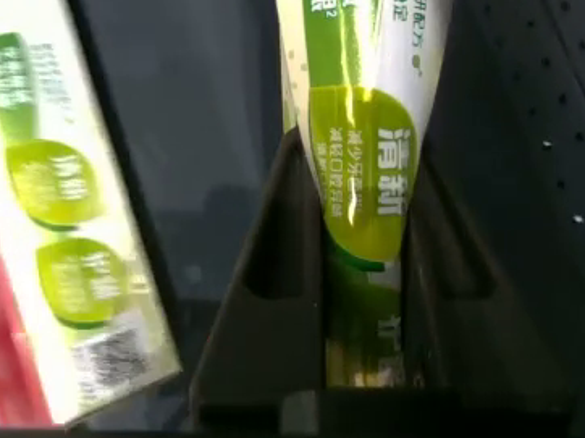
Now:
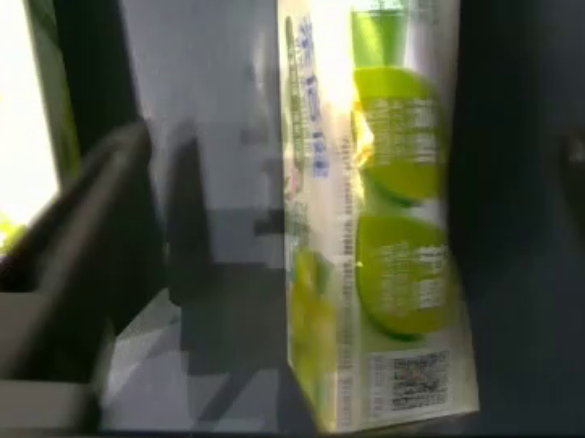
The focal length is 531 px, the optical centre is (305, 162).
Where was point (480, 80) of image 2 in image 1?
hidden
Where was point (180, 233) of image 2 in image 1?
[184, 277]
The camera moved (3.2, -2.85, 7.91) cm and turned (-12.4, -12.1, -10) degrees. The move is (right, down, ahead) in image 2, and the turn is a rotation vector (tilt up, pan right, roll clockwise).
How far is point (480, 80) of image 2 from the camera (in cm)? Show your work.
Match in image 1: hidden, so can't triangulate
Depth ~ 19.8 cm
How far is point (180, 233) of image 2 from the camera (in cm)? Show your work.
Match in image 1: (184, 277)
Lens distortion: small
With the camera's turn undone = (184, 277) rotated by (12.4, 12.1, 10) degrees = (292, 147)
Parallax in x = 292 - 180 = 112 px
Pixels from centre = 292 - 305 = -13 px
Depth = (focal length * move right - pixels from centre * move ahead) / parallax = (531 * 3.2 - (-13) * 7.91) / 112 = (1699.2 - (-102.83)) / 112 = 1802.03 / 112 = 16.1 cm
